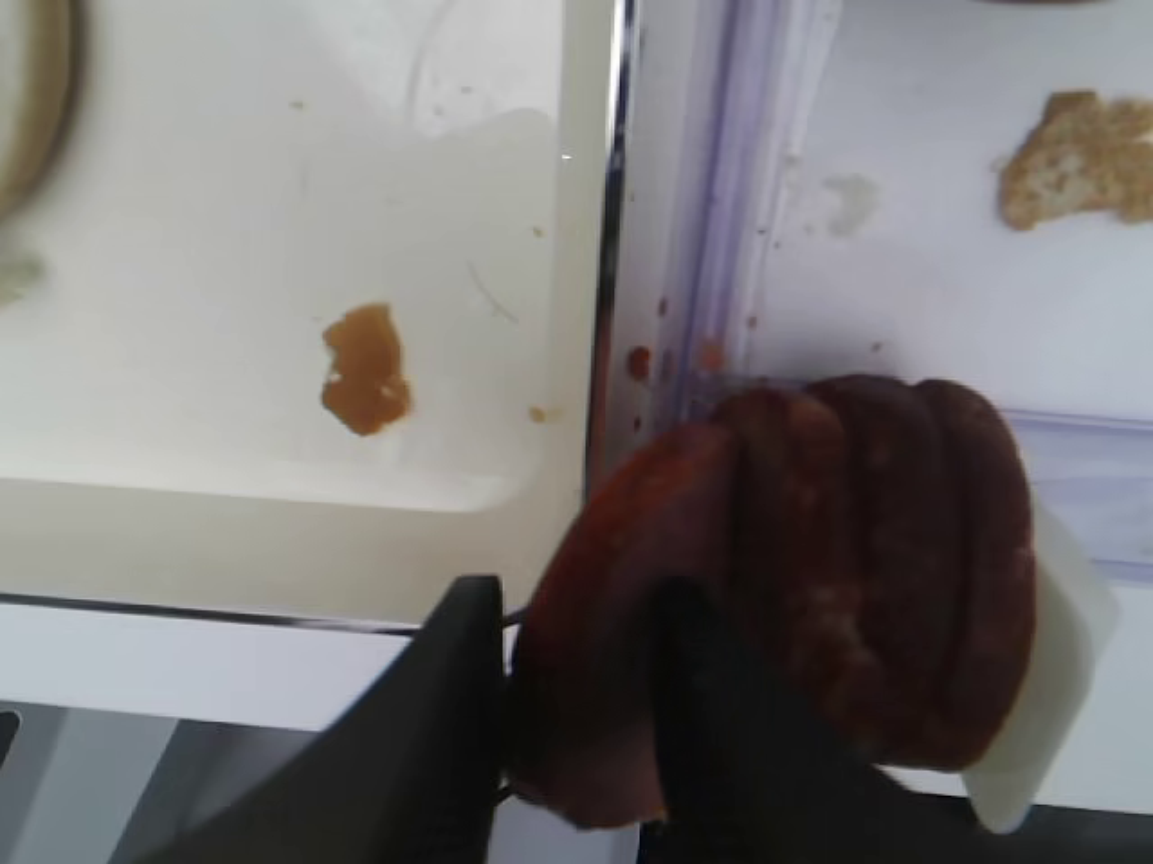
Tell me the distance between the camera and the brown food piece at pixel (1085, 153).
13.7cm

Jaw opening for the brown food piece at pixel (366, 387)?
1.4cm

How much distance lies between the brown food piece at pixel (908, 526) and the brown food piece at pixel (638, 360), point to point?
6.0cm

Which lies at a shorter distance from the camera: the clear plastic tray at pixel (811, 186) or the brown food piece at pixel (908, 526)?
the brown food piece

